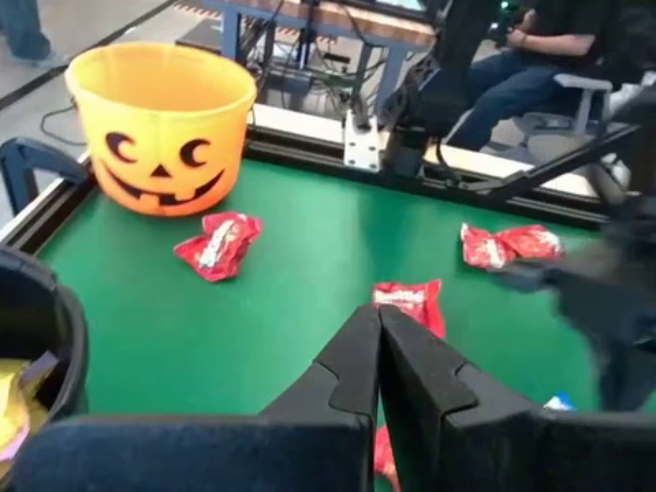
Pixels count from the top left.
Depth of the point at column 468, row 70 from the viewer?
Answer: About 511 mm
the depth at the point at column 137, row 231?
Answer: About 462 mm
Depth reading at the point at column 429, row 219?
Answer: About 583 mm
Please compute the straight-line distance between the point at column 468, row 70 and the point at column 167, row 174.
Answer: About 355 mm
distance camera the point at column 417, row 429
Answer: About 71 mm
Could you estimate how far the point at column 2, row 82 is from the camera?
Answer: About 2437 mm
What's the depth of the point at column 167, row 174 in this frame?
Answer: About 433 mm
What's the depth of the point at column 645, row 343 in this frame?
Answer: About 246 mm
